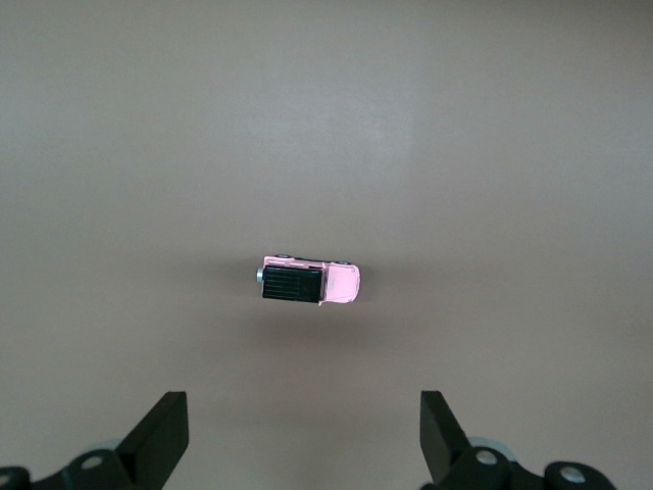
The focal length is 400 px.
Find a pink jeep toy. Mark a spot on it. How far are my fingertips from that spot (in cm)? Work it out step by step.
Where the fingertips would meet: at (304, 399), depth ≈ 16.4 cm
Pink jeep toy: at (289, 278), depth ≈ 48.5 cm
Forward = object depth - fingertip depth = 48.5 - 16.4 = 32.1 cm
Right of the fingertips ≈ -3.9 cm
Down from the fingertips ≈ -2.7 cm
Distance = √(forward² + right² + down²) = √(32.1² + (-3.9)² + (-2.7)²) = 32.4 cm
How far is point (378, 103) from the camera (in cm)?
50.4
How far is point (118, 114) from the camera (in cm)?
50.1
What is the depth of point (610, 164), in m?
0.520
